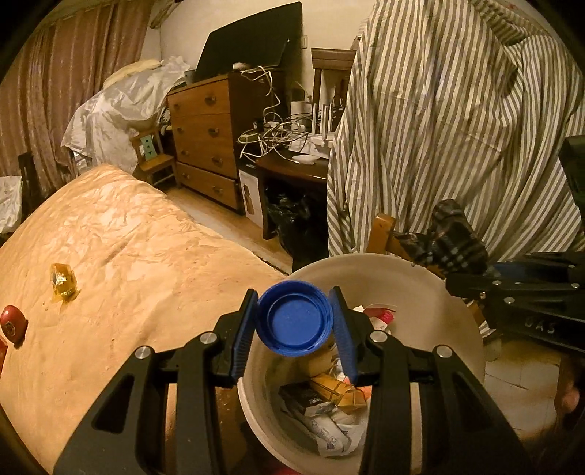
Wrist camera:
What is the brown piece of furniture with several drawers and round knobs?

A wooden dresser

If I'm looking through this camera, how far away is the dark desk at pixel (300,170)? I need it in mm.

767 millimetres

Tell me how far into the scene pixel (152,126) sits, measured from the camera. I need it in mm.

1383 millimetres

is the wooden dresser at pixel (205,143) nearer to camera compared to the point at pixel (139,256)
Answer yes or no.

no

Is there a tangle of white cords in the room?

Yes, by the dresser.

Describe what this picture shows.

Black robot gripper fingers reach over a round white bin holding trash, beside a large tan surface, while another black arm holds a dark crumpled item and a wooden dresser and striped cloth stand behind.

